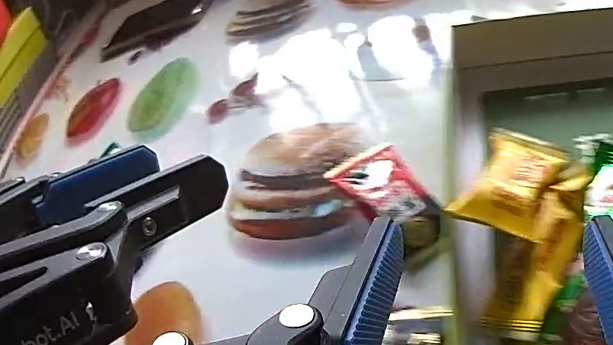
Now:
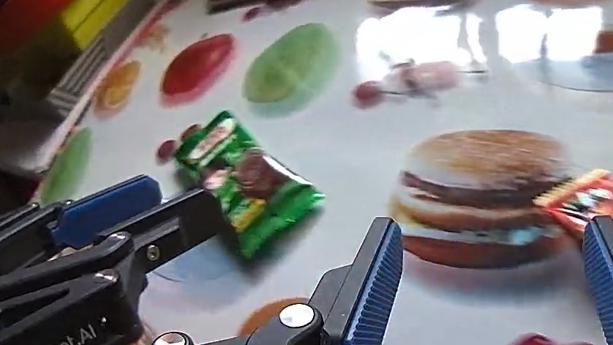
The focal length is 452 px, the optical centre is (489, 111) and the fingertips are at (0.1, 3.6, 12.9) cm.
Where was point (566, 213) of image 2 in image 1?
[349, 182]
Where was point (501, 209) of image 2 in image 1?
[312, 189]
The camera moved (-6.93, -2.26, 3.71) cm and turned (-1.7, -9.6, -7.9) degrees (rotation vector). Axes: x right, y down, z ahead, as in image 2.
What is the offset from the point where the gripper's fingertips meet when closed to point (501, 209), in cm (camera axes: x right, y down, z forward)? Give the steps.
In image 1: (312, 189)
Lens distortion: too large to triangulate
Depth by eye: about 21.5 cm
Right of the camera = (x - centre x) * depth / focal length = (501 - 489) * 21.5 / 452 = 0.6 cm
Down from the camera = (y - centre y) * depth / focal length = (209 - 111) * 21.5 / 452 = 4.7 cm
Offset = (right, down, depth) - fingertips = (0.6, 4.7, 21.5) - (0.1, 3.6, 12.9) = (0.5, 1.1, 8.6) cm
Would closing now pinch that exact spot? no
